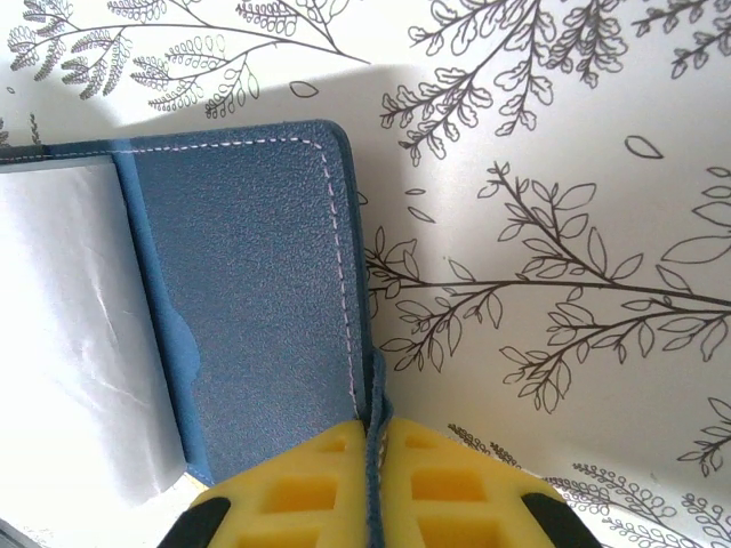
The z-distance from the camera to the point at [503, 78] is 3 in.
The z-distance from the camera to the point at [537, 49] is 3 in.
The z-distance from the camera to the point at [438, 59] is 3 in.
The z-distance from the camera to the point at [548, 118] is 3 in.
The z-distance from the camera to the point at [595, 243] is 3 in.
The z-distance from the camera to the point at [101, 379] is 5 in.
